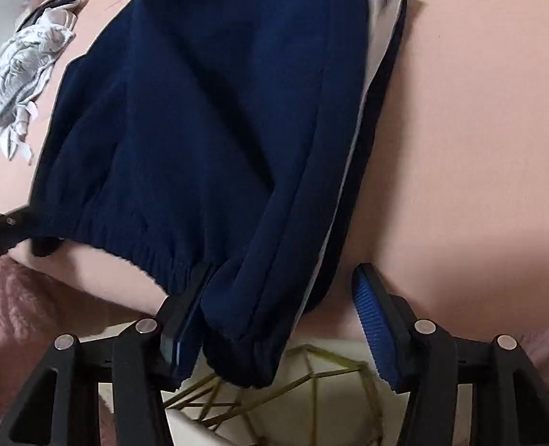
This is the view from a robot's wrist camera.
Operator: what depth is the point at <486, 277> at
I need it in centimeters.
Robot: 9.8 centimetres
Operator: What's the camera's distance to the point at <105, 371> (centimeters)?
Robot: 6.5 centimetres
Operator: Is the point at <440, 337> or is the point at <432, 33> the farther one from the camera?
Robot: the point at <432, 33>
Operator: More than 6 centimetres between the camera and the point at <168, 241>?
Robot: yes
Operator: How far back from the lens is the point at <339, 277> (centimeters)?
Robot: 12.4 centimetres
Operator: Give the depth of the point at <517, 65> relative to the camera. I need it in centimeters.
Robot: 9.9 centimetres
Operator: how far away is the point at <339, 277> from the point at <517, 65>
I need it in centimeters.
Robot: 14.9 centimetres
